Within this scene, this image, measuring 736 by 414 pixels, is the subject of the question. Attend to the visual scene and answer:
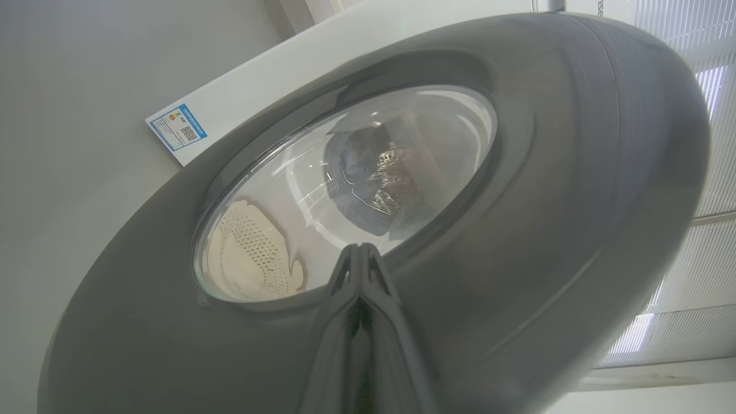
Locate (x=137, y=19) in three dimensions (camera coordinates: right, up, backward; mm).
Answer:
(-514, 406, -594)

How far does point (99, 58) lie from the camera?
50.3 centimetres

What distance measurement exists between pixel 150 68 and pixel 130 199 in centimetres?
31.0

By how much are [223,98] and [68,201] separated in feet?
0.96

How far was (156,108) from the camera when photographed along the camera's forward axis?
23.37 inches

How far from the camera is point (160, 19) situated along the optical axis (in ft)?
2.10

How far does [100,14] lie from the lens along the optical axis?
52.0cm

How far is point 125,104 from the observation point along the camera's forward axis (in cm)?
53.4

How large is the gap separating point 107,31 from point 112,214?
0.38 metres

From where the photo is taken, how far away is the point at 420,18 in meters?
0.36

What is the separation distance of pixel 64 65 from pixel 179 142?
213mm

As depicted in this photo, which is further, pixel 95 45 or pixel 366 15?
pixel 95 45

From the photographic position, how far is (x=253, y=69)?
0.44 meters

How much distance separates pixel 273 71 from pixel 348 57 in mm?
127

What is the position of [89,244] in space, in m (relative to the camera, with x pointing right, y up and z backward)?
(-0.447, -0.071, -0.429)

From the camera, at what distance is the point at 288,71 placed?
0.43 meters

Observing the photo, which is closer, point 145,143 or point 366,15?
point 366,15

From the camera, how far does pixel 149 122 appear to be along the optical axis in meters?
0.54

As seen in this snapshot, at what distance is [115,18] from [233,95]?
362mm

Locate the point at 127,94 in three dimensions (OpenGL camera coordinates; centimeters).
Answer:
(-48.2, 21.3, -54.2)
